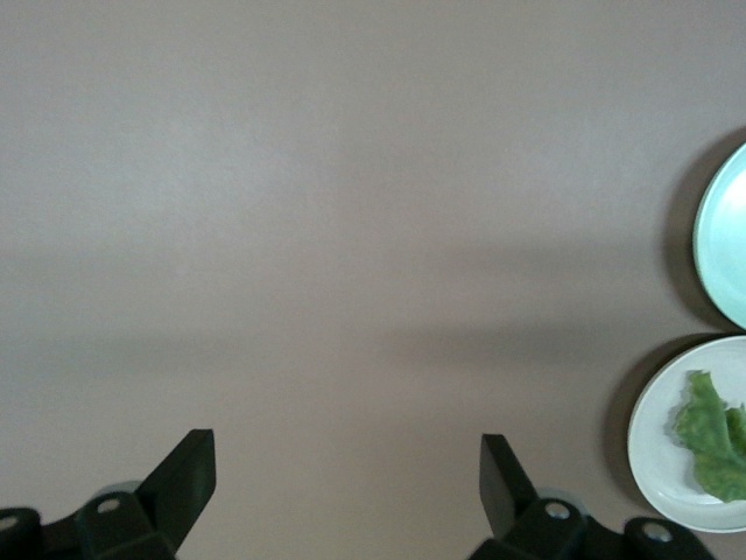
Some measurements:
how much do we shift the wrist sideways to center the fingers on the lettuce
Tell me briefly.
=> Just about 31.8 centimeters to the right.
